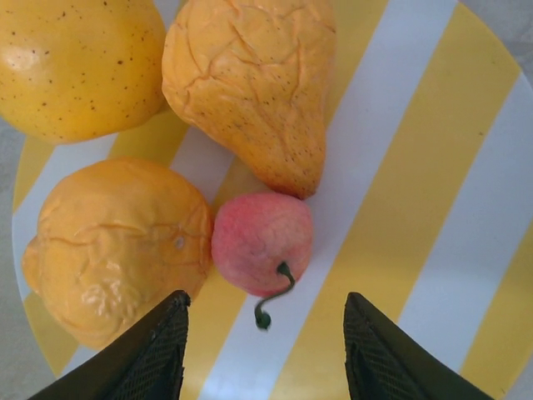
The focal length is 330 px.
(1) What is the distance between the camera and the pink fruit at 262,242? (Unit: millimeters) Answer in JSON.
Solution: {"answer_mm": 116}
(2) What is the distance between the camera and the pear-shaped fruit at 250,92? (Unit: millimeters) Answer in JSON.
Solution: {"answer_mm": 107}
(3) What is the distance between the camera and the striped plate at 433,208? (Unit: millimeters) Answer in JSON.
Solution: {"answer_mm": 143}
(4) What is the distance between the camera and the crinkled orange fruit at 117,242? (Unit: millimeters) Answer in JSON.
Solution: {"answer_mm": 100}
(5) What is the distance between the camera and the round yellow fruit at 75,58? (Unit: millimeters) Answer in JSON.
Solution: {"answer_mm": 109}
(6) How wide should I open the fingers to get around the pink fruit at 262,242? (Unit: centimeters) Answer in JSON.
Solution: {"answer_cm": 4.0}
